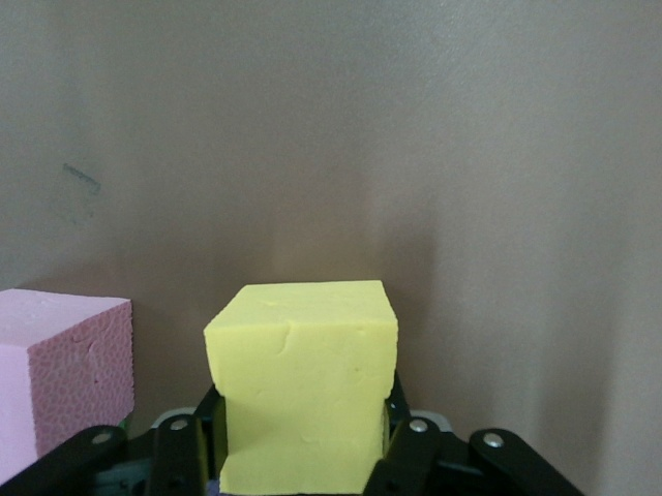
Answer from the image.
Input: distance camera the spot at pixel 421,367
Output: 18.8 centimeters
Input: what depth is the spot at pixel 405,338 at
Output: 18.7 centimeters
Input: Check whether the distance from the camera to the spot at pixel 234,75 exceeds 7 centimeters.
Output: Yes
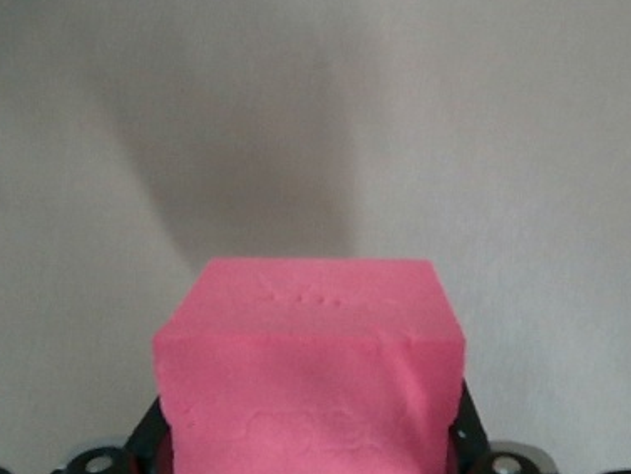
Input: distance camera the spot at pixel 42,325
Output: 27.1 centimeters
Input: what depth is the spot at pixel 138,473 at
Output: 12.5 centimeters
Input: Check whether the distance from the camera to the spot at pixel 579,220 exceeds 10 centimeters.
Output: Yes
